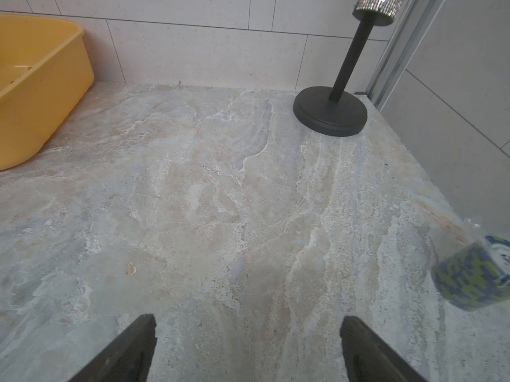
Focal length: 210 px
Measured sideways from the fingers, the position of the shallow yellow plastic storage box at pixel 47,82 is 23.8 cm to the left.
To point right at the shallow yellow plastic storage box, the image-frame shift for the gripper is up.
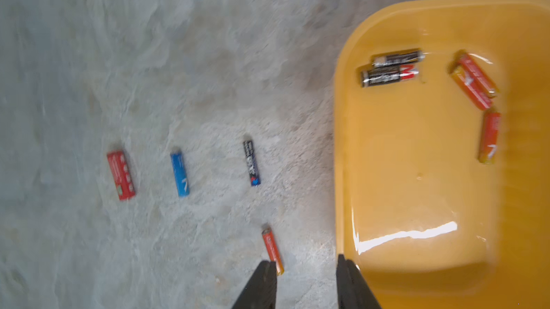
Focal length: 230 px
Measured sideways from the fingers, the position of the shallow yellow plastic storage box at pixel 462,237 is 14.3 cm to the right.
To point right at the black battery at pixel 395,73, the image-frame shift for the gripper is up.
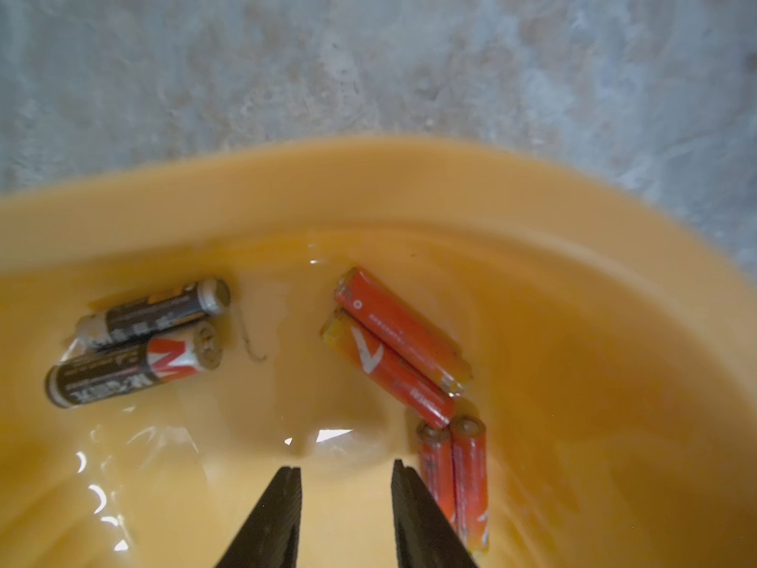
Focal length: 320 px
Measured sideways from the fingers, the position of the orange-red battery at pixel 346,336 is 0.1 cm to the left.
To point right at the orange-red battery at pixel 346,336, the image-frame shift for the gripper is up.
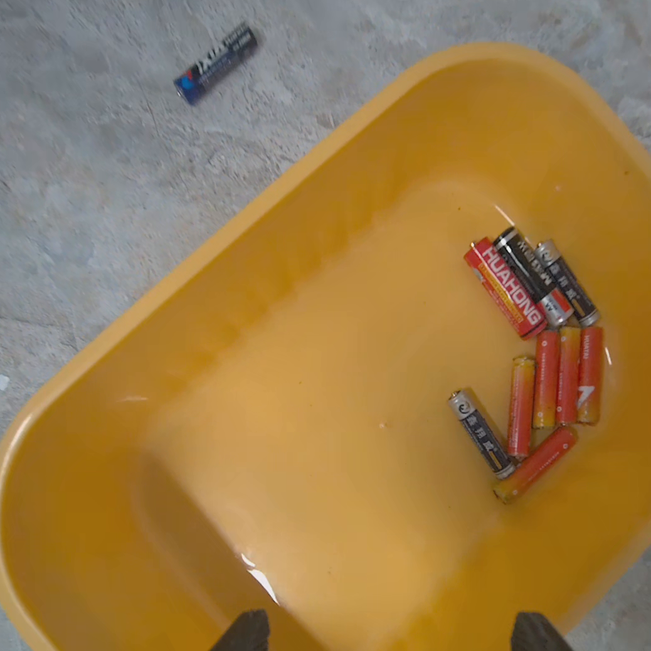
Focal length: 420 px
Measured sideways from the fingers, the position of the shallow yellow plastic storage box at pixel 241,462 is 7.0 cm to the left.
